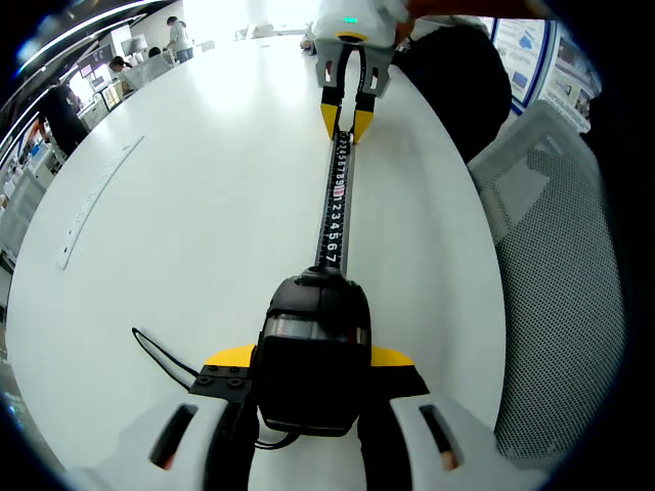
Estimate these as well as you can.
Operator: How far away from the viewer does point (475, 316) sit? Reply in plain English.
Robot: Point (475, 316) is at a depth of 0.153 m.
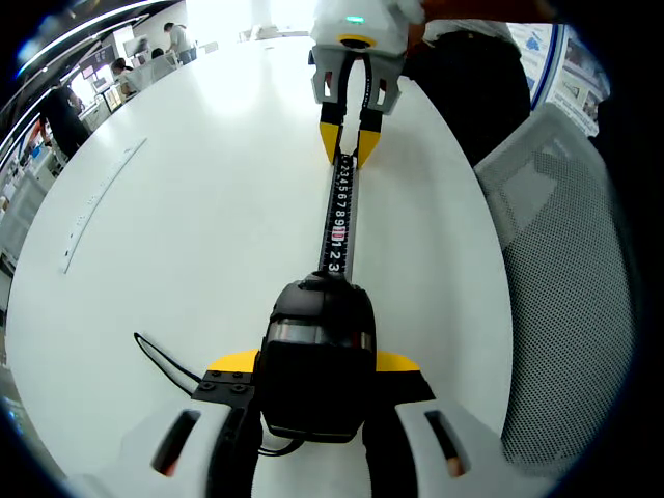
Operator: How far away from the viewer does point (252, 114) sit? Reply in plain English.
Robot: Point (252, 114) is at a depth of 0.291 m.
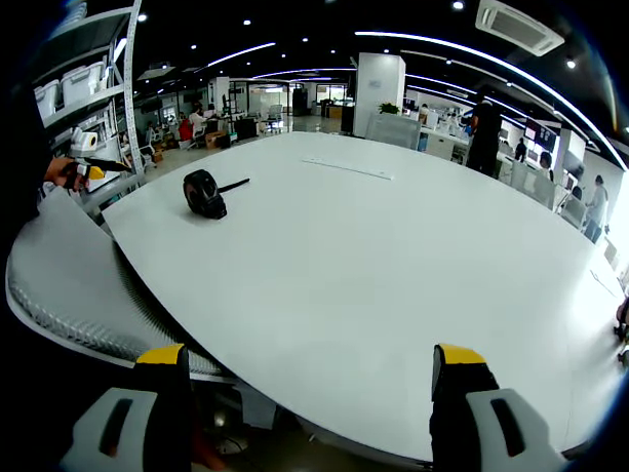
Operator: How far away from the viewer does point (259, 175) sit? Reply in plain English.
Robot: Point (259, 175) is at a depth of 0.572 m.
